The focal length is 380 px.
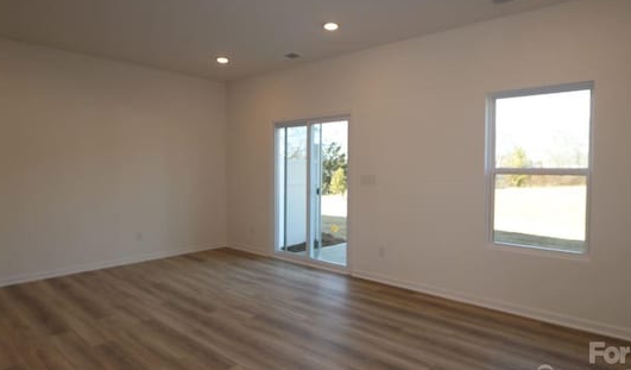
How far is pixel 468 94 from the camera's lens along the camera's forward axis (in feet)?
12.7

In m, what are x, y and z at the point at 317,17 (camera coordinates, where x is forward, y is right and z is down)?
(3.77, 0.03, -1.64)

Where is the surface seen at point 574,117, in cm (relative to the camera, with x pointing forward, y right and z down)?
(334, 233, -61)

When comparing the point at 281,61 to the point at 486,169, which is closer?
the point at 486,169

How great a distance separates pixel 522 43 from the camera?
351 cm

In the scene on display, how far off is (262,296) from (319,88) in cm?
285

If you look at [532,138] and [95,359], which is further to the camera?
[532,138]

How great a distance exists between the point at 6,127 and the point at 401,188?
4659 millimetres

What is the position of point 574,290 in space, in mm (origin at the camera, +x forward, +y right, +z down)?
(3234, 2260, 921)

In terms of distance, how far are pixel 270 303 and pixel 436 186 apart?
2.15m

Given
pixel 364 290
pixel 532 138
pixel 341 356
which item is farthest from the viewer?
pixel 364 290

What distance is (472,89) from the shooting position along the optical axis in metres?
3.84

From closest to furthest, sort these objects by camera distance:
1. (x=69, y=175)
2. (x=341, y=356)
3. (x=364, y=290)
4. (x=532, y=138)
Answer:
(x=341, y=356)
(x=532, y=138)
(x=364, y=290)
(x=69, y=175)

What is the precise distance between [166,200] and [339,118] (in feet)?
9.90

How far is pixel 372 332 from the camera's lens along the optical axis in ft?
10.5

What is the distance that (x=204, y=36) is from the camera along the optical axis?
437 centimetres

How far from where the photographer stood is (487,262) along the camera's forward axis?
374 cm

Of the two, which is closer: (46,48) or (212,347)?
(212,347)

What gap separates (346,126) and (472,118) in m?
1.71

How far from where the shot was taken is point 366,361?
8.95 feet

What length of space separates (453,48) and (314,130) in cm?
224

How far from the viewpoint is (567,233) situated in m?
3.38

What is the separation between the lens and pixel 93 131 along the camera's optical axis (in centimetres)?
531
